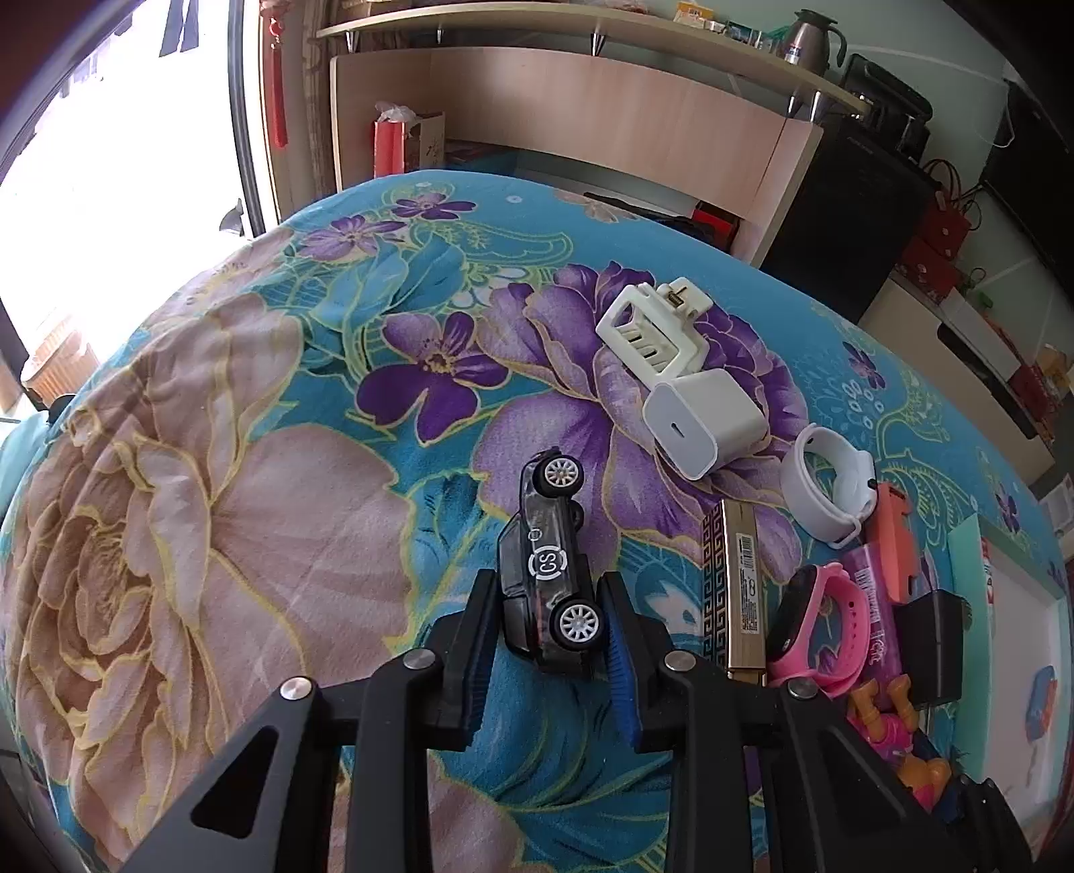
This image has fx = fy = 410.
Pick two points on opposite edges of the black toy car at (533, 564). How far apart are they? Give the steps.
Real span ≈ 2.5 cm
Endpoints: (498, 568), (586, 559)
Span in the image = √((586 − 498)² + (568 − 559)²) = 88 px
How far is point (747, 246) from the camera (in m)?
0.856
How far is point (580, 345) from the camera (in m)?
0.200
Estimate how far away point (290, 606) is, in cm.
11.3
